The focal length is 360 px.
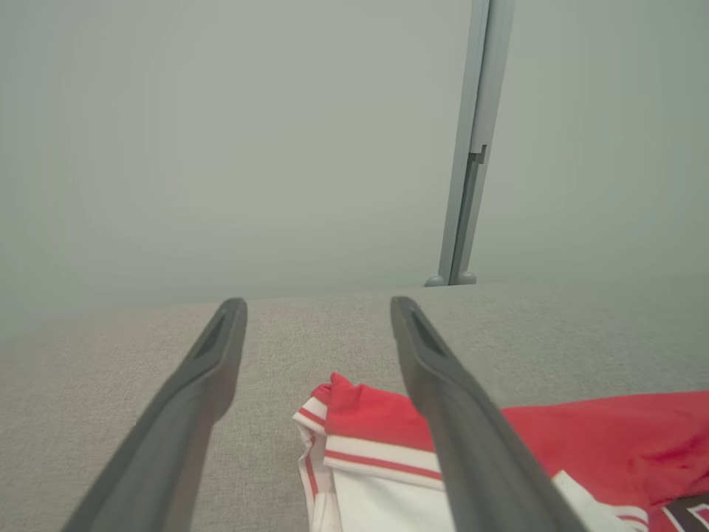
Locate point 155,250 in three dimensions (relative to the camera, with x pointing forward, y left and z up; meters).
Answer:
(0.655, 0.376, 0.030)

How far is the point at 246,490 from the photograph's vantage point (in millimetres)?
207

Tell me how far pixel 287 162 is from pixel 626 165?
689 mm

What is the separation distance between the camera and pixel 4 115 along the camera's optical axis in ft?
1.703

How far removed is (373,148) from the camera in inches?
26.25

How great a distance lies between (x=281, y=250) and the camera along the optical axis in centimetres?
70.7

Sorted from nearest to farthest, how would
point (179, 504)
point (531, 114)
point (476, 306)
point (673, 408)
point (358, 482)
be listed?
point (179, 504) < point (358, 482) < point (673, 408) < point (476, 306) < point (531, 114)

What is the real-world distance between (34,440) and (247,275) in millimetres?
492

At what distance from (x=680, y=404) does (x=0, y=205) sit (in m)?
0.923

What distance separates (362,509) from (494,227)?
2.306ft

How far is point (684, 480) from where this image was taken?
195 mm

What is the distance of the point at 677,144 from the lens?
77.8cm

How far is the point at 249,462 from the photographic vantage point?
0.224m

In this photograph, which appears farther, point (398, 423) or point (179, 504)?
point (398, 423)

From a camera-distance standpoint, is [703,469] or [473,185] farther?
[473,185]

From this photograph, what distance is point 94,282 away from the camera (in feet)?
2.144

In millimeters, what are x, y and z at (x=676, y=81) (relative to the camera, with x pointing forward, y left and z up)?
(720, -614, 352)

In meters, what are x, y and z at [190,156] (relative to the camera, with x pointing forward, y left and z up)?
(0.606, 0.281, 0.190)

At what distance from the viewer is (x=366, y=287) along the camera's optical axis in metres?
0.778

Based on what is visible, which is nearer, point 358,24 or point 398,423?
point 398,423

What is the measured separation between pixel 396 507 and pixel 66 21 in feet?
2.405

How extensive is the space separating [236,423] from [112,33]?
0.603 m

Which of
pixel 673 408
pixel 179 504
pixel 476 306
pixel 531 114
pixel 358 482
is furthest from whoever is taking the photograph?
pixel 531 114
